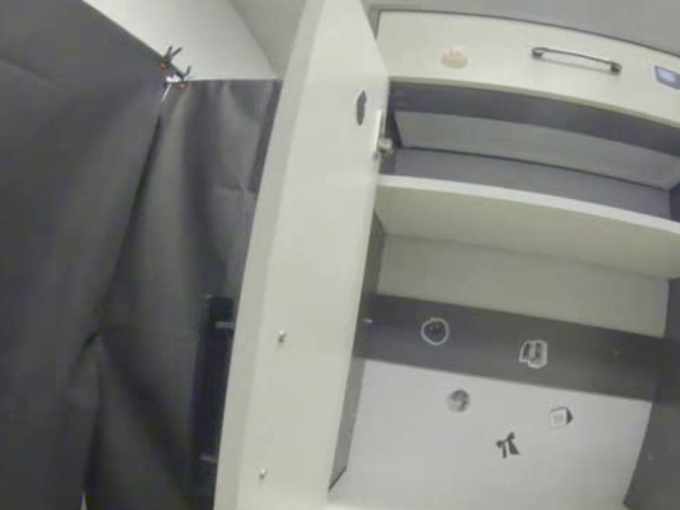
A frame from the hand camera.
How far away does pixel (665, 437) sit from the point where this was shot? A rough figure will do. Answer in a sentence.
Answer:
Pixel (665, 437) sits 22 inches from the camera.
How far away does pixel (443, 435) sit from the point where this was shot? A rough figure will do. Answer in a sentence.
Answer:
Pixel (443, 435) sits 28 inches from the camera.
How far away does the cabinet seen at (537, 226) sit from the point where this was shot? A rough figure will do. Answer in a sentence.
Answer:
The cabinet seen at (537, 226) sits 24 inches from the camera.
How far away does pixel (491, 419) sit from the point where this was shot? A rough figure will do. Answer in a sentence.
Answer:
Pixel (491, 419) sits 28 inches from the camera.
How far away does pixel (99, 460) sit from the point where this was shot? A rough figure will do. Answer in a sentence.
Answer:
Pixel (99, 460) sits 36 inches from the camera.
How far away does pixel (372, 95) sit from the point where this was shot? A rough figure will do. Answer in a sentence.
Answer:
Pixel (372, 95) sits 19 inches from the camera.
